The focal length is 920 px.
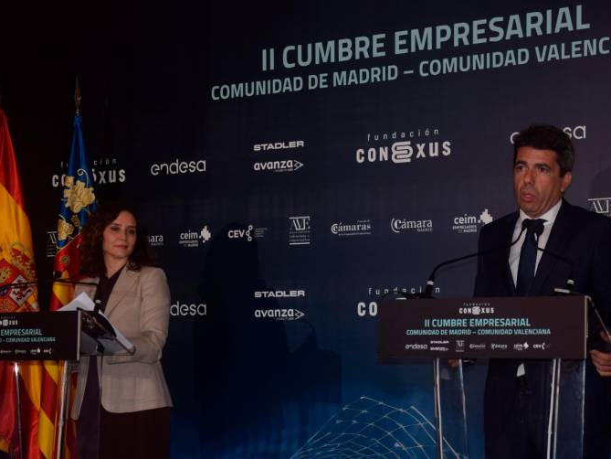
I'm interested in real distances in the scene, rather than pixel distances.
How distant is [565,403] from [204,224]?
10.8 feet

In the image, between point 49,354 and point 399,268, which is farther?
point 399,268

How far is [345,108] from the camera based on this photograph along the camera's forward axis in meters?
5.19

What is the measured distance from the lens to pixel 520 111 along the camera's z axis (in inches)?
187

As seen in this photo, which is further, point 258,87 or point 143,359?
point 258,87

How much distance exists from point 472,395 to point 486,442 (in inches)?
65.0

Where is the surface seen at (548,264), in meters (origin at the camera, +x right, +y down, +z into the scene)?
(0.85, 0.12, 3.21)

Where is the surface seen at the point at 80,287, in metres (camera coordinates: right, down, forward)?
(-1.08, 0.28, 4.42)

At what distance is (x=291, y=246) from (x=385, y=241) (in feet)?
1.93

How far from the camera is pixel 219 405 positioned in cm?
545

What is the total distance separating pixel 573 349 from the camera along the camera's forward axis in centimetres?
250

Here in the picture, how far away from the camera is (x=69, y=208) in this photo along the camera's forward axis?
544 cm

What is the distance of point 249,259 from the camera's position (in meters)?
5.41

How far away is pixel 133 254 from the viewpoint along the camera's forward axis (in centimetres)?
435

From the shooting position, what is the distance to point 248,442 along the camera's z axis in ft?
17.5

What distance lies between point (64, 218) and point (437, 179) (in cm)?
221

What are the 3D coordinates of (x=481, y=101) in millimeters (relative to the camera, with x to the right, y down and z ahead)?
(935, -681, 4863)

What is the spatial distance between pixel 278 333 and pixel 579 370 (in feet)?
9.36

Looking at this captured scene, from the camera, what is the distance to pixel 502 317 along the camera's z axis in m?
2.60

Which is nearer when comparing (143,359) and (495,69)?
(143,359)

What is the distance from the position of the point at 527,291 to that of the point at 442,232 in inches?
65.4
